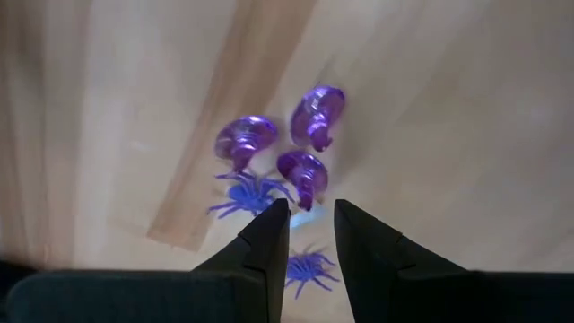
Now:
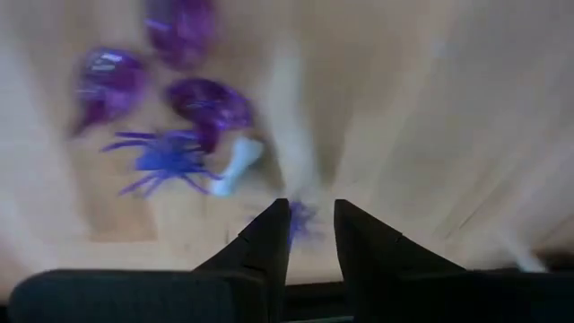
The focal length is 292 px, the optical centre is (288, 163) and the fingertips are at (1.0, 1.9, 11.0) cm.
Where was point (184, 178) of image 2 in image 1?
[253, 213]
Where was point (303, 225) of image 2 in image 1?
[316, 276]
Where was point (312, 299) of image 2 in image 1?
out of view
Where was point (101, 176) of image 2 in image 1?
[198, 192]
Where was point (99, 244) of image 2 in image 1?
[148, 240]
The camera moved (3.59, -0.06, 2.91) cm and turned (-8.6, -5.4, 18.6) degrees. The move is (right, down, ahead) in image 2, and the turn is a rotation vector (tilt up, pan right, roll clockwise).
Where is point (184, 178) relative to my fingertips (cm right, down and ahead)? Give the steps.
In image 1: (253, 213)
Lens distortion: small
Without the rotation = (253, 213) rotated by (8.6, 5.4, -18.6) degrees = (291, 173)
Parallax in x = 291 − 184 = 107 px
Pixels from centre = 291 − 288 = 3 px
Depth = (focal length × move right − pixels from centre × move ahead) ÷ parallax = (292 × 3.59 − 3 × 2.91) ÷ 107 = (1048.28 − 8.73) ÷ 107 = 1039.55 ÷ 107 = 9.7 cm
Right of the camera = (x − centre x) × depth ÷ focal length = (184 − 288) × 9.7 ÷ 292 = -3.5 cm
Down from the camera = (y − centre y) × depth ÷ focal length = (178 − 163) × 9.7 ÷ 292 = 0.5 cm
Offset = (right, down, depth) − fingertips = (-3.5, 0.5, 9.7) − (1.0, 1.9, 11.0) = (-4.5, -1.4, -1.3) cm
Would the fingertips close on that exact spot? maybe
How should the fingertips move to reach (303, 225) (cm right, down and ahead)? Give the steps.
In image 1: (316, 276)
Lens distortion: small
Without the rotation = (316, 276) rotated by (8.6, 5.4, -18.6) degrees = (369, 212)
Parallax in x = 369 − 303 = 66 px
Pixels from centre = 369 − 288 = 81 px
Depth = (focal length × move right − pixels from centre × move ahead) ÷ parallax = (292 × 3.59 − 81 × 2.91) ÷ 66 = (1048.28 − 235.71) ÷ 66 = 812.57 ÷ 66 = 12.3 cm
Right of the camera = (x − centre x) × depth ÷ focal length = (303 − 288) × 12.3 ÷ 292 = 0.6 cm
Down from the camera = (y − centre y) × depth ÷ focal length = (225 − 163) × 12.3 ÷ 292 = 2.6 cm
Offset = (right, down, depth) − fingertips = (0.6, 2.6, 12.3) − (1.0, 1.9, 11.0) = (-0.4, 0.7, 1.3) cm
Would the fingertips close on that exact spot? maybe
